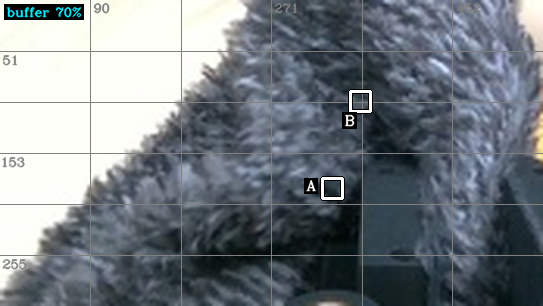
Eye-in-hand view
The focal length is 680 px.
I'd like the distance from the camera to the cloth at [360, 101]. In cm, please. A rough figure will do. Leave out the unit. 9
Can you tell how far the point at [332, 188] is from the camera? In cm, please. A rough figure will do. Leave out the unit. 9
